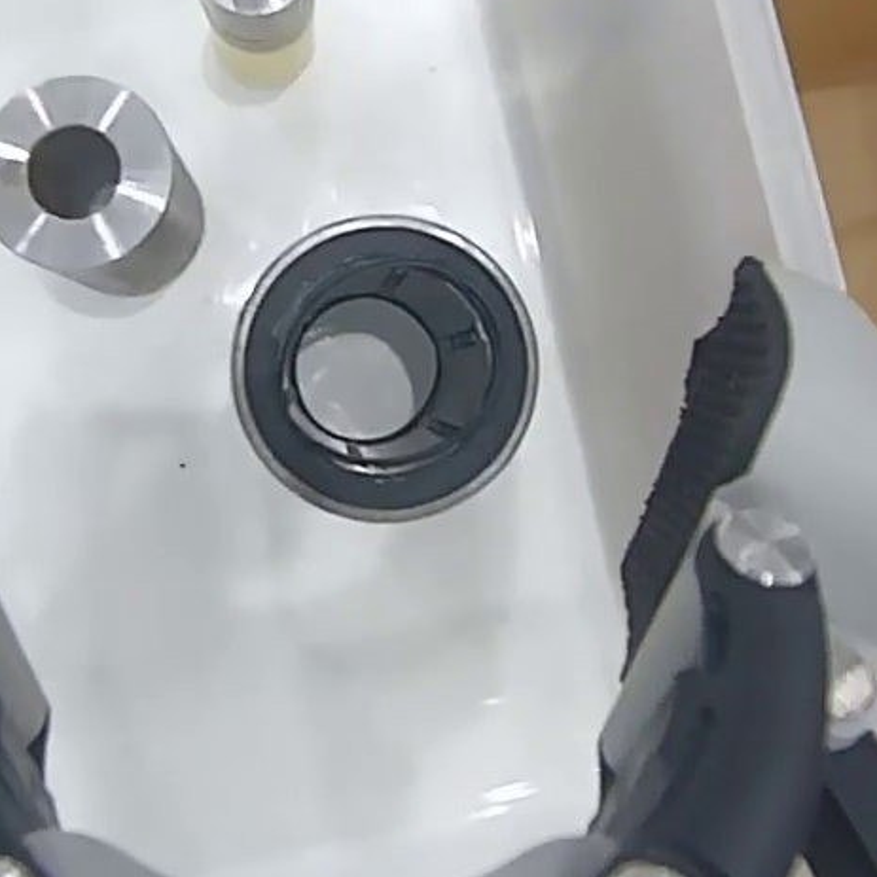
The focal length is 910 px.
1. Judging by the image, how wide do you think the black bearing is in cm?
5.0 cm
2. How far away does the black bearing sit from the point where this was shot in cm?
14.9 cm
